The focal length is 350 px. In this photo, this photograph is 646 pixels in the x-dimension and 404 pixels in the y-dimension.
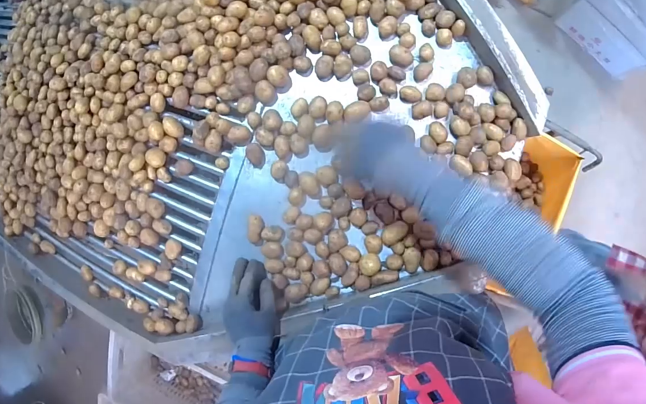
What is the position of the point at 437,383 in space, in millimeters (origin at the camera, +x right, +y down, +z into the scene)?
(83, 136, 227)

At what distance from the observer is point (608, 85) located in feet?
3.947

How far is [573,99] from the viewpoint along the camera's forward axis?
4.101 ft

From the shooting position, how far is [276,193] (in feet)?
1.918

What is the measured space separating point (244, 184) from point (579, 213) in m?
1.497

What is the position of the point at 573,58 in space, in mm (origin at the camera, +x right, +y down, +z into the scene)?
(1142, -698, 1231)

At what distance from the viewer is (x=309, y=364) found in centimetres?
30.7

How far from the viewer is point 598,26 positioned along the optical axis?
1.068m

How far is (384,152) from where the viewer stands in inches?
13.92

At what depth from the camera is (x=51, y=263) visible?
62.2 cm

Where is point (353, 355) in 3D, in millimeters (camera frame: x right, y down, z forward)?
(26, 140, 299)

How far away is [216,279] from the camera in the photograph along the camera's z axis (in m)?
0.596

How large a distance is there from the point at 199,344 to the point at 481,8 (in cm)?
73.2

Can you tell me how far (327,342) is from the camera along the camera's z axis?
13.37 inches

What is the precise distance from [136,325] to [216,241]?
25.7 centimetres

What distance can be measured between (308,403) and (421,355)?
10.2 centimetres
